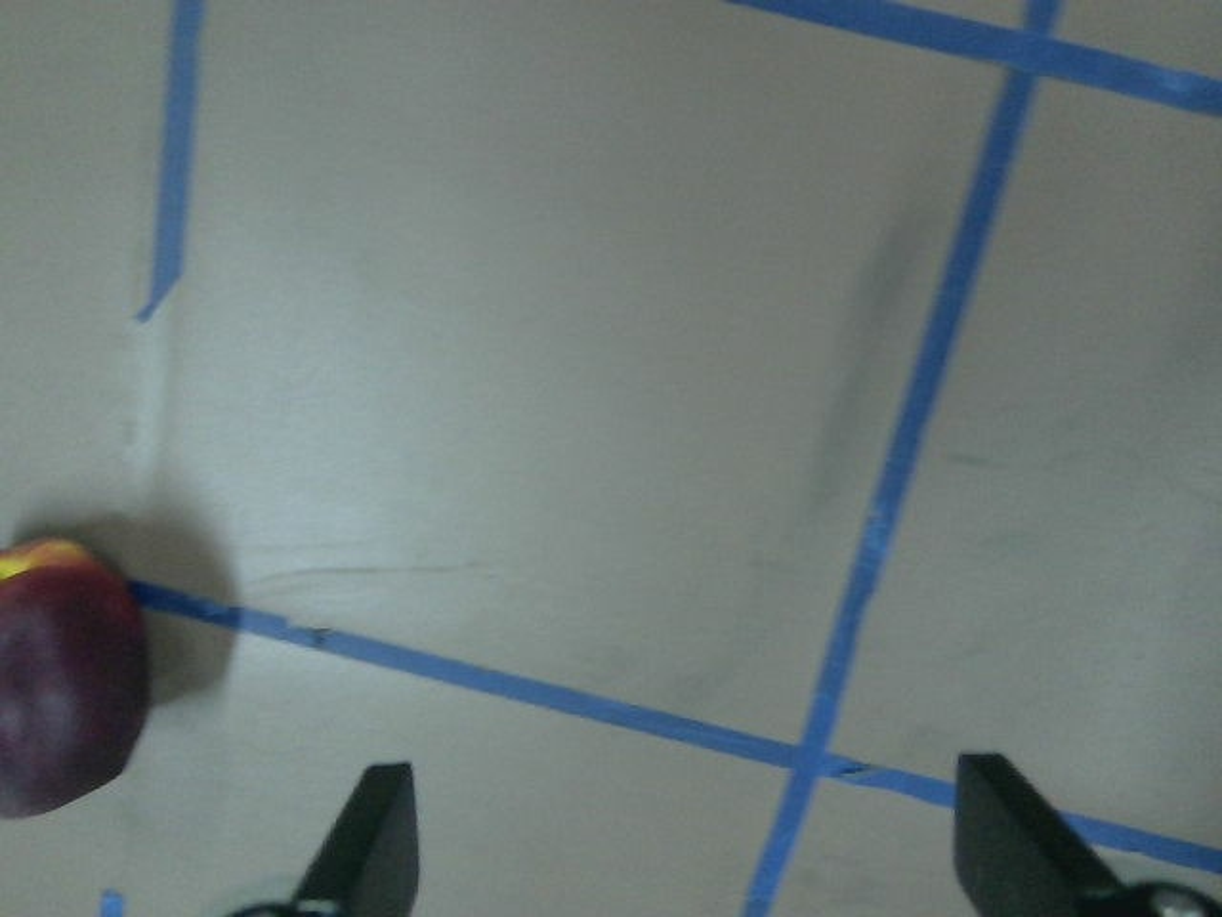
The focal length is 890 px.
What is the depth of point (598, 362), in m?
0.282
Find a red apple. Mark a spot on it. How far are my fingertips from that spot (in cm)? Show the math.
Where the fingertips would meet: at (680, 778), depth ≈ 16.0 cm
Red apple: at (73, 648), depth ≈ 27.4 cm
Forward = object depth - fingertip depth = 27.4 - 16.0 = 11.4 cm
Right of the fingertips ≈ -17.9 cm
Down from the fingertips ≈ 0.1 cm
Straight-line distance = sqrt(forward^2 + right^2 + down^2) = sqrt(11.4^2 + (-17.9)^2 + 0.1^2) = 21.2 cm
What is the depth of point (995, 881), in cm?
13.0
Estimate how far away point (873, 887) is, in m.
0.325
